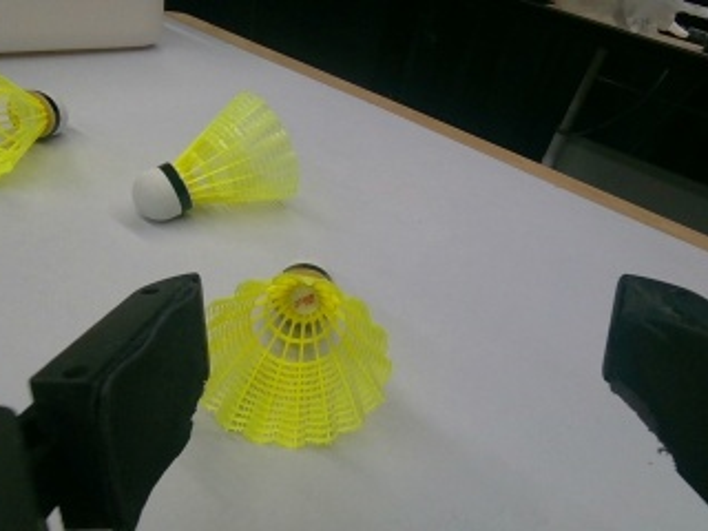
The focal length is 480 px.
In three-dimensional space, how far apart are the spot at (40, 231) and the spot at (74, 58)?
25.9 centimetres
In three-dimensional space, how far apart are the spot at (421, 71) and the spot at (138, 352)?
165.2 centimetres
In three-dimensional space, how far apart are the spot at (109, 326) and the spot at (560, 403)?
19.5 centimetres
